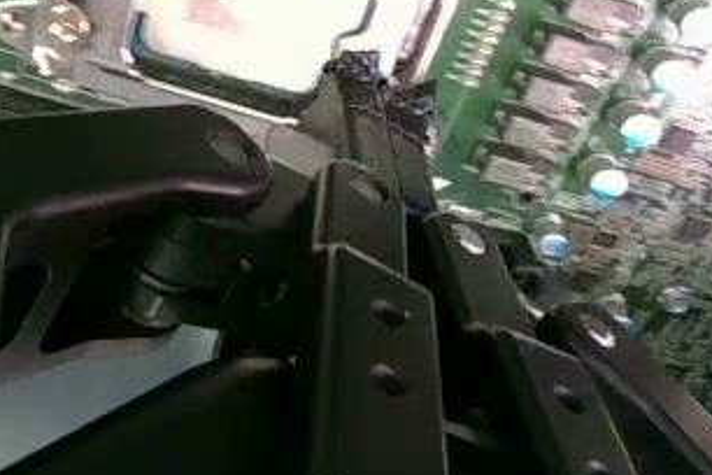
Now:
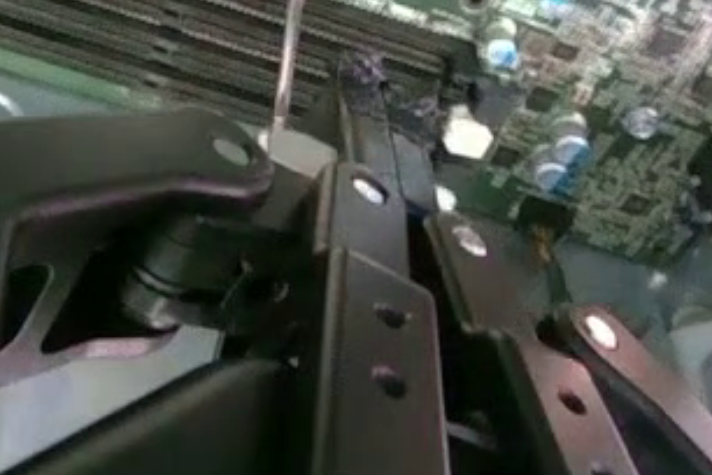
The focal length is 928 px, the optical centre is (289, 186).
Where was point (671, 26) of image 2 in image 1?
[697, 214]
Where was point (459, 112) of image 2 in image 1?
hidden
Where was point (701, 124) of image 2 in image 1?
out of view
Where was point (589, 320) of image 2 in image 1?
on the gripper
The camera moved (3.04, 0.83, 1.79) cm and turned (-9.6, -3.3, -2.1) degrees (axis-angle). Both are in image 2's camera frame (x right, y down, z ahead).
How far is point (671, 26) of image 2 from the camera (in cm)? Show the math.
Match in image 1: (697, 214)
Lens distortion: small
Without the rotation = (697, 214) rotated by (9.6, 3.3, 2.1) degrees = (768, 73)
Parallax in x = 768 - 671 = 97 px
Pixels from centre = 768 - 289 = 479 px
Depth = (focal length * move right - pixels from centre * move ahead) / parallax = (928 * 3.04 - 479 * 1.79) / 97 = (2821.12 - 857.41) / 97 = 1963.71 / 97 = 20.2 cm
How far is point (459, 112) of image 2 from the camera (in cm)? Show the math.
Match in image 1: hidden, so can't triangulate
Depth ~ 20.3 cm
